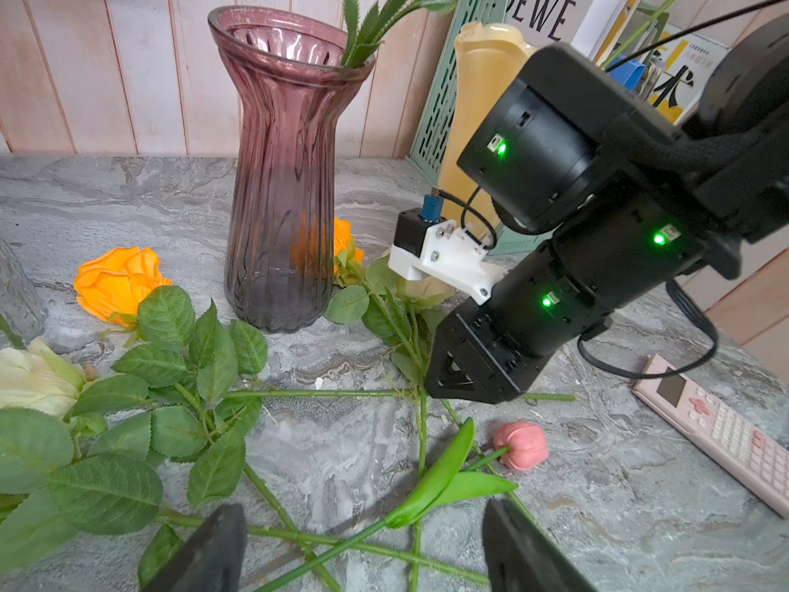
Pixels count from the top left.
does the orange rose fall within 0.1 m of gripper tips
no
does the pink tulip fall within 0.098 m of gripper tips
no
